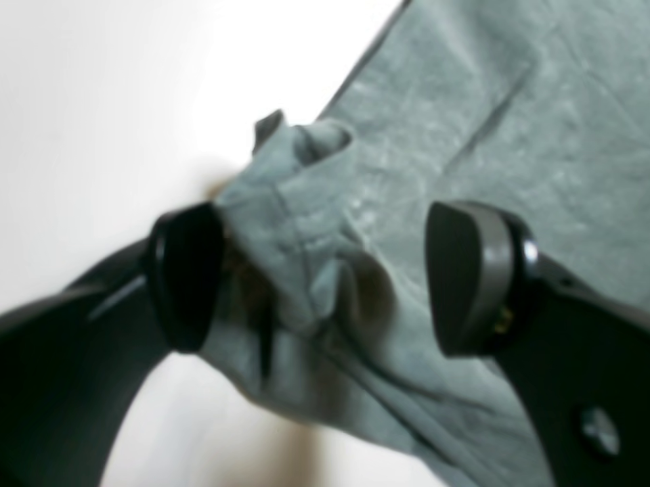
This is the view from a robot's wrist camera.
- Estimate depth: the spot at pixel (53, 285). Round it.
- 14 cm
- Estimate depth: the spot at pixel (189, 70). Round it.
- 15 cm
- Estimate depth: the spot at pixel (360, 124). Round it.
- 17 cm
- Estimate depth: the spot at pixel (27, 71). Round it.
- 14 cm
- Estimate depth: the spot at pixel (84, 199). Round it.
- 14 cm
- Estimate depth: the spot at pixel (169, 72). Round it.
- 15 cm
